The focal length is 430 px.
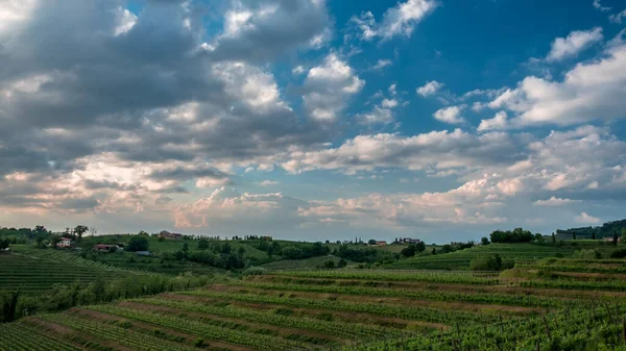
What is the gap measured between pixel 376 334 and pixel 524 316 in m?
16.5

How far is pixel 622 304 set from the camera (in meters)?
40.8

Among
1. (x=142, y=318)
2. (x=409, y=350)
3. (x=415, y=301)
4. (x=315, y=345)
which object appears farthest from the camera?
(x=142, y=318)

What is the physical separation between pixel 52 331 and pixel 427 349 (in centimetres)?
7167

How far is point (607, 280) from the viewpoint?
184 feet

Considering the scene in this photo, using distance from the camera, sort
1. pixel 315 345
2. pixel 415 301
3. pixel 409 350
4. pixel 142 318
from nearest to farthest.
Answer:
pixel 409 350, pixel 315 345, pixel 415 301, pixel 142 318

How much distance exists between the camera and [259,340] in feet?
171

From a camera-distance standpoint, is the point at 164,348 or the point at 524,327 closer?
the point at 524,327

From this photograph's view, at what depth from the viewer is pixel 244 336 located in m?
54.1

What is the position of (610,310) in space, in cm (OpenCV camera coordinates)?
(2548, 1160, 3647)

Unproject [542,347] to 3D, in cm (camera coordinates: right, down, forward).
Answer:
(1413, 1062, 2631)

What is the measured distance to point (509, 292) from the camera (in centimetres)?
5734

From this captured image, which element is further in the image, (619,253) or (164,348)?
(619,253)

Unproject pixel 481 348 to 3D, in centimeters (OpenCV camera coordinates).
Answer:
(1201, 1235, 3039)

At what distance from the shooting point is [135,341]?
5869 centimetres

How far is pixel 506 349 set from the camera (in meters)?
27.9

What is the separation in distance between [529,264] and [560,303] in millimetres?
23269

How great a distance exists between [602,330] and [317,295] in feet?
170

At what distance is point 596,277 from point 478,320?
2203 cm

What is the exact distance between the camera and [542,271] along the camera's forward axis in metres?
62.6

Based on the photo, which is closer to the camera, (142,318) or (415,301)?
(415,301)

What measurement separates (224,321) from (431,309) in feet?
101

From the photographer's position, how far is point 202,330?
59.1 m
